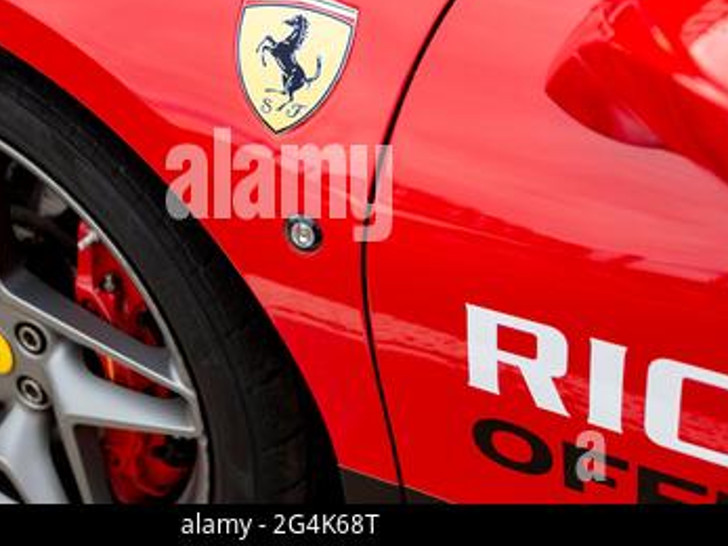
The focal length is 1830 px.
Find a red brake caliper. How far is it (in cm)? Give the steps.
Pixel: (133, 318)
Edge pixels: (82, 223), (154, 500)
Size in the image = √((154 - 82)² + (500 - 223)²) = 286 px
Actual size ≈ 30.0 cm
Depth = focal length × actual size / size in the image = 1830 × 30.0 / 286 = 192.0 cm
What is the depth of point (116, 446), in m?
1.940
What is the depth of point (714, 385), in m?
1.356
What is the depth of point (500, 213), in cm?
141.0
